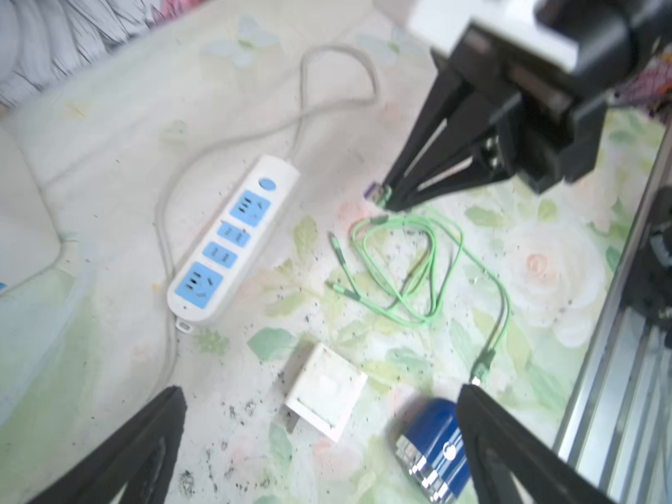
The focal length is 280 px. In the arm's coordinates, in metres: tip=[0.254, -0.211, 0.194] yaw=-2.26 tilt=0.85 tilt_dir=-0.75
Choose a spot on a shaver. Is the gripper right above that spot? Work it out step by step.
Shaver: at (431, 445)
Where the gripper would land: (312, 380)
Offset right in the picture ≈ 0.098 m
Offset up in the picture ≈ -0.045 m
Picture right, in the arm's axes = (cos(yaw), sin(yaw)) = (cos(-2.26), sin(-2.26)) = (-0.636, -0.772)
Picture up, in the arm's axes = (-sin(yaw), cos(yaw)) = (0.772, -0.636)
Move = offset right × picture right + offset up × picture up = 0.098 × (-0.636, -0.772) + (-0.045) × (0.772, -0.636) = (-0.097, -0.047) m
New position = tip + move = (0.254, -0.211) + (-0.097, -0.047) = (0.157, -0.258) m
Length of the move = √((-0.097)² + (-0.047)²) = 0.108 m
Lined up (within 0.02 m)? 0.108 ≥ 0.02, so no
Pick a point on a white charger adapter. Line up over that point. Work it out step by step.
White charger adapter: at (326, 392)
Where the gripper would land: (312, 380)
Offset right in the picture ≈ 0.013 m
Offset up in the picture ≈ -0.008 m
Picture right, in the arm's axes = (cos(yaw), sin(yaw)) = (cos(-2.26), sin(-2.26)) = (-0.636, -0.772)
Picture up, in the arm's axes = (-sin(yaw), cos(yaw)) = (0.772, -0.636)
Move = offset right × picture right + offset up × picture up = 0.013 × (-0.636, -0.772) + (-0.008) × (0.772, -0.636) = (-0.014, -0.005) m
New position = tip + move = (0.254, -0.211) + (-0.014, -0.005) = (0.240, -0.216) m
Length of the move = √((-0.014)² + (-0.005)²) = 0.015 m
Lined up before the move (within 0.02 m)? 0.015 < 0.02, so yes
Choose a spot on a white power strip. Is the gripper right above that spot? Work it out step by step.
White power strip: at (236, 238)
Where the gripper would land: (312, 380)
Offset right in the picture ≈ -0.080 m
Offset up in the picture ≈ 0.126 m
Picture right, in the arm's axes = (cos(yaw), sin(yaw)) = (cos(-2.26), sin(-2.26)) = (-0.636, -0.772)
Picture up, in the arm's axes = (-sin(yaw), cos(yaw)) = (0.772, -0.636)
Move = offset right × picture right + offset up × picture up = -0.080 × (-0.636, -0.772) + 0.126 × (0.772, -0.636) = (0.148, -0.018) m
New position = tip + move = (0.254, -0.211) + (0.148, -0.018) = (0.402, -0.229) m
Length of the move = √(0.148² + (-0.018)²) = 0.149 m
Lined up (within 0.02 m)? 0.149 ≥ 0.02, so no
